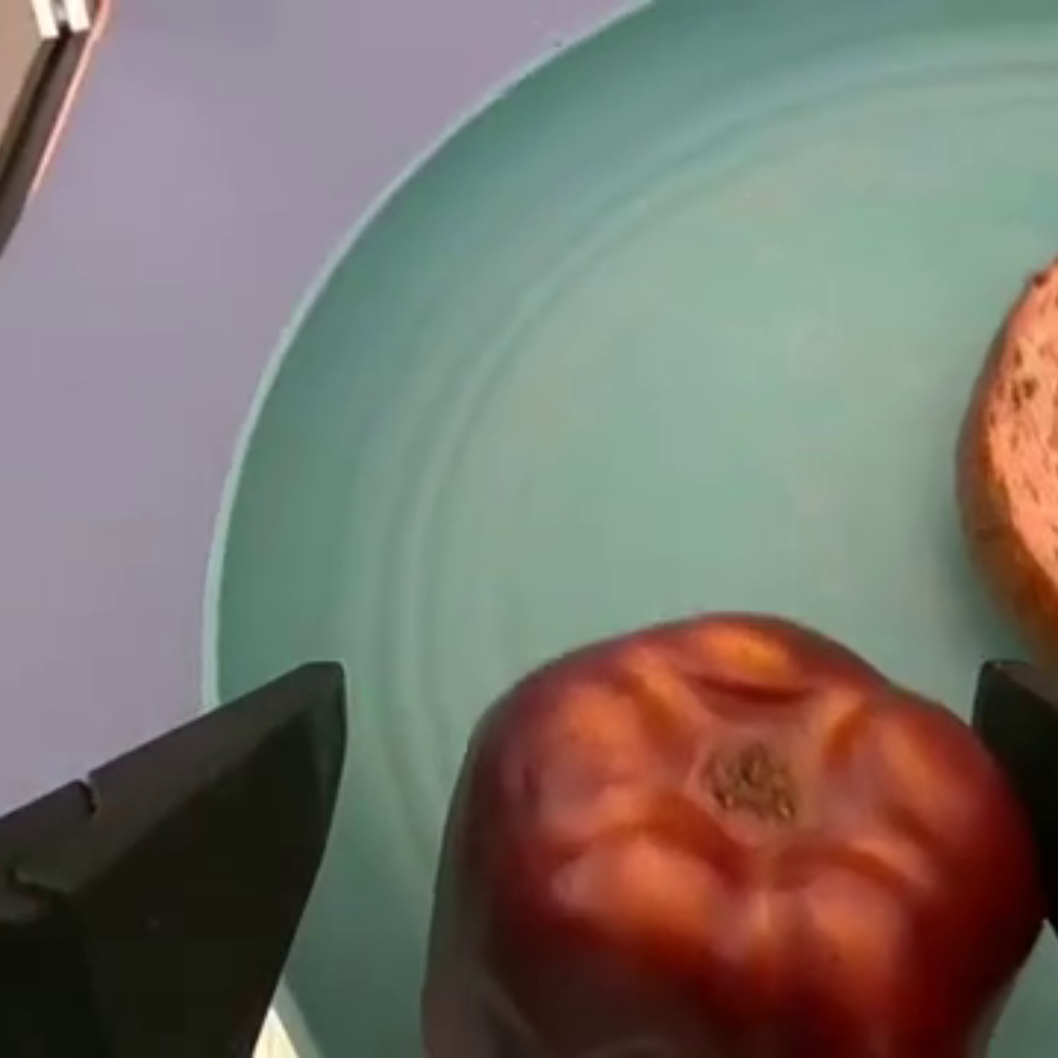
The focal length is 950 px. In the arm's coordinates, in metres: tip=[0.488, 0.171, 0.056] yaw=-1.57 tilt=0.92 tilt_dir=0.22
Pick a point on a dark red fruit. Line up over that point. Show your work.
Dark red fruit: pixel (724, 839)
Spot straight below the gripper: (713, 789)
Error right in the picture ≈ 0.009 m
Error up in the picture ≈ -0.024 m
Picture right, in the arm's axes = (cos(yaw), sin(yaw)) = (cos(-1.57), sin(-1.57)) = (0.001, -1.000)
Picture up, in the arm's axes = (-sin(yaw), cos(yaw)) = (1.000, 0.001)
Move = error right · picture right + error up · picture up = 0.009 · (0.001, -1.000) + (-0.024) · (1.000, 0.001) = (-0.024, -0.009) m
Target = tip + move = (0.488, 0.171) + (-0.024, -0.009) = (0.464, 0.162) m
Distance to move = √((-0.024)² + (-0.009)²) = 0.026 m
Already lined up (within 0.02 m)? 0.026 ≥ 0.02, so no
